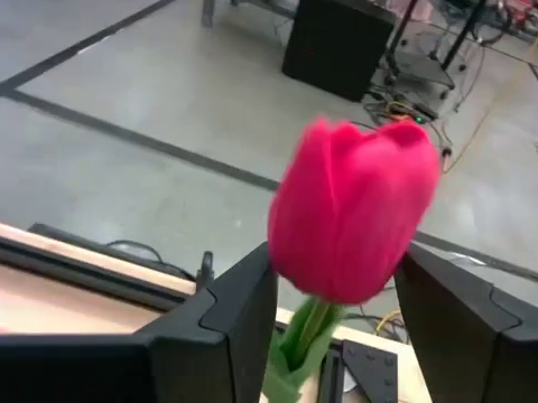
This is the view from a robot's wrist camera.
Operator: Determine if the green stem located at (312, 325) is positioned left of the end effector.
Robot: Yes.
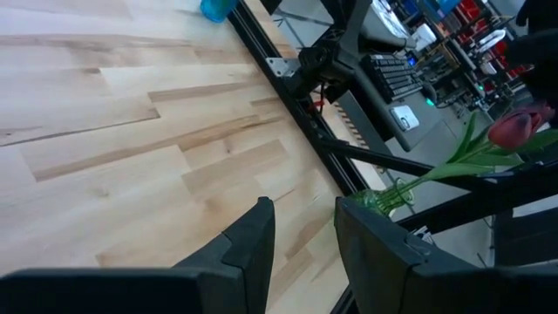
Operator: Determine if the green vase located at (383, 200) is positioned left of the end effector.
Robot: No.
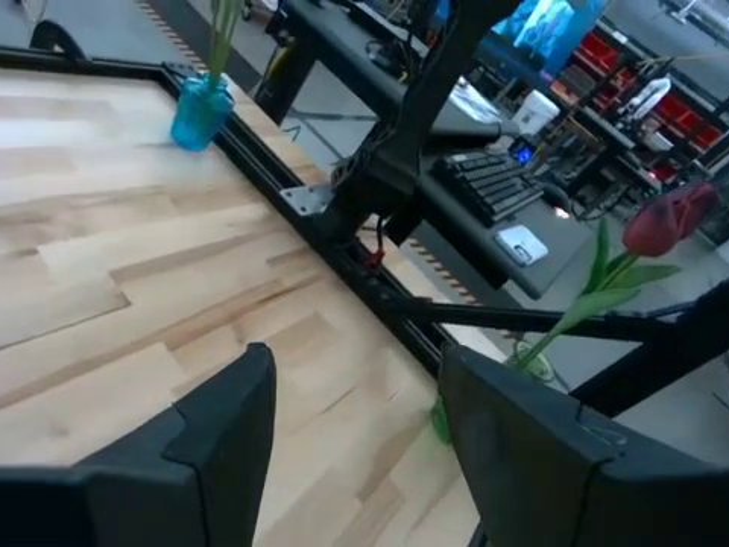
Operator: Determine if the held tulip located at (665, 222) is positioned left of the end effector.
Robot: No.
